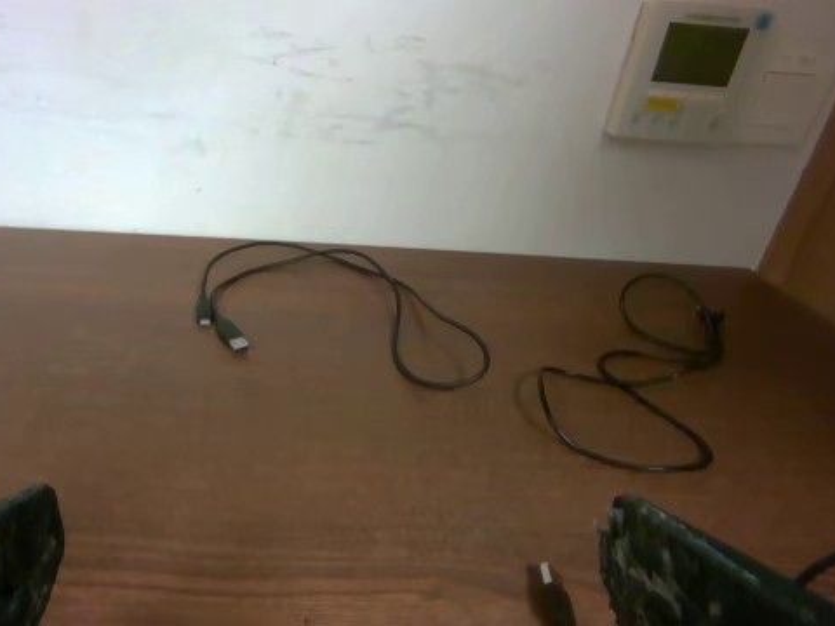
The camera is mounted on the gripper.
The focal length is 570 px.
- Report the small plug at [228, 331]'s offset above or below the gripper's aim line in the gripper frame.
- down: 5.1 in
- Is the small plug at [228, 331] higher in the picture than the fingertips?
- yes
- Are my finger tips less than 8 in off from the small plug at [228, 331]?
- no
